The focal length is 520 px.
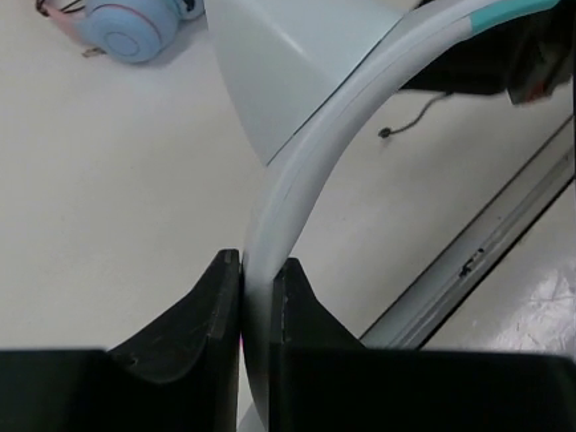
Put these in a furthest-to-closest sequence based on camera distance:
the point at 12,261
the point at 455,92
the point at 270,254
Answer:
the point at 12,261 → the point at 455,92 → the point at 270,254

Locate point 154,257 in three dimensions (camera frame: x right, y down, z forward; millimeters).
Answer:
(-119, 37, 465)

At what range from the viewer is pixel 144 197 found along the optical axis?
1.578 ft

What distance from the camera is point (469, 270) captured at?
0.471 meters

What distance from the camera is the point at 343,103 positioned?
11.0cm

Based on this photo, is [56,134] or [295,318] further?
[56,134]

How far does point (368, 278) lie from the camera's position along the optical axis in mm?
466

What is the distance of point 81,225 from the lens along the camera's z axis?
0.471m

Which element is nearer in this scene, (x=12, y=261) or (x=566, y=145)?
(x=12, y=261)

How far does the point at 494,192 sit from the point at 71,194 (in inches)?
15.63

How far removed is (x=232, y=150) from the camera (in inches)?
19.59

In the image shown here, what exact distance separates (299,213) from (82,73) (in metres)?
0.472

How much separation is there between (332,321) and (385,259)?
0.385 m

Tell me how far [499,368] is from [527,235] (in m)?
0.488

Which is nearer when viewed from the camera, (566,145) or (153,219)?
(153,219)

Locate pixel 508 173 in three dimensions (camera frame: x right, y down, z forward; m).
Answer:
(0.212, -0.041, 0.500)

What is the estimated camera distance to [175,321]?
9.4 cm

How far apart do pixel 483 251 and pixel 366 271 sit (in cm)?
10.9

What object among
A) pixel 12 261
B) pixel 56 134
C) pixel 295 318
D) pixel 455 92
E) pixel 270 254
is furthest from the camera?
pixel 56 134

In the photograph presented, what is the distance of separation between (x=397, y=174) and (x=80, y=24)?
33.1cm

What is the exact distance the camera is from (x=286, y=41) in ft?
0.374

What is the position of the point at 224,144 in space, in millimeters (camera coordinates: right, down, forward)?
(-61, -69, 499)

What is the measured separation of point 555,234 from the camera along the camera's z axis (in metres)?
0.476
